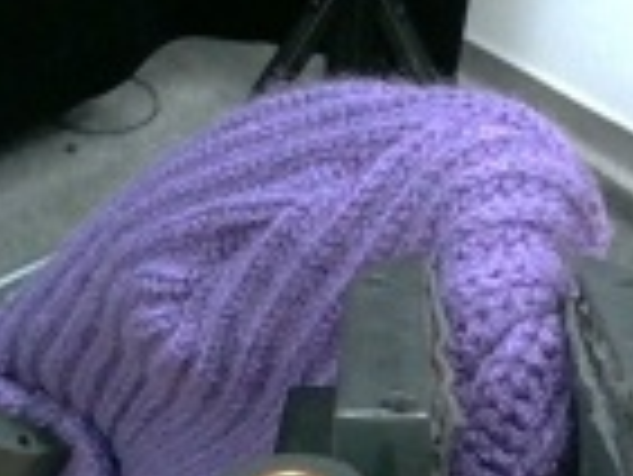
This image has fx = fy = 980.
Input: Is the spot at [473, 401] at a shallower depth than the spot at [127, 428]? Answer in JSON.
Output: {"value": true}
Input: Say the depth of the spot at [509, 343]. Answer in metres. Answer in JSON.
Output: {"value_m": 0.096}
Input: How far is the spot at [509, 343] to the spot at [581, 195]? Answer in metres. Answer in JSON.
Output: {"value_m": 0.046}
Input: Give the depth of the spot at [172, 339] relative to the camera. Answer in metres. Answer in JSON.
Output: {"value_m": 0.171}
